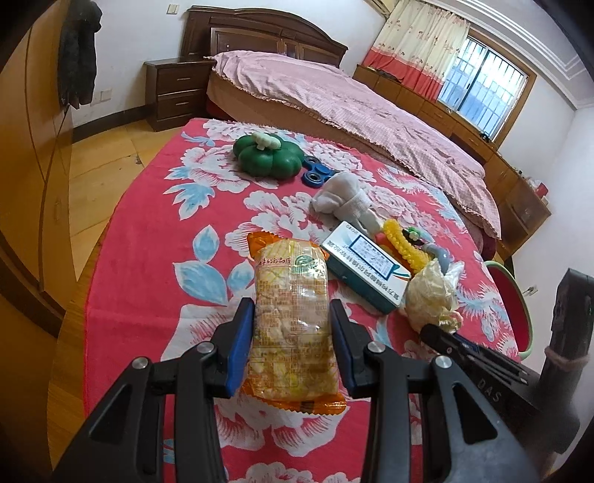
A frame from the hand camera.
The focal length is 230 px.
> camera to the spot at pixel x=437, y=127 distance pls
It's 2.269 meters away.
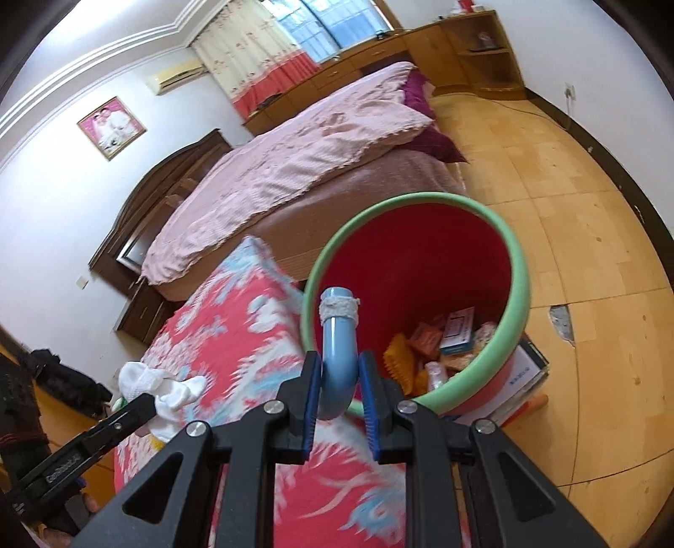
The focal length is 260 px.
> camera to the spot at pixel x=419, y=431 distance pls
It's 0.066 meters away.
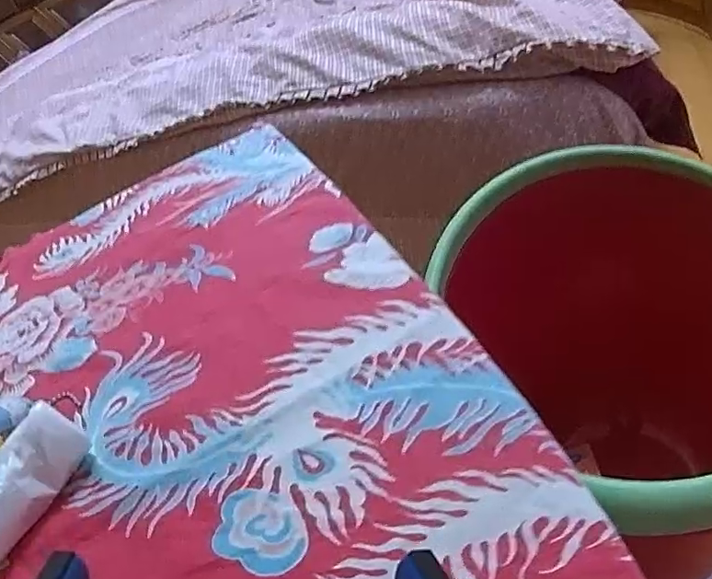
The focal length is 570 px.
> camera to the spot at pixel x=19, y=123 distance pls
It's 1.204 meters away.
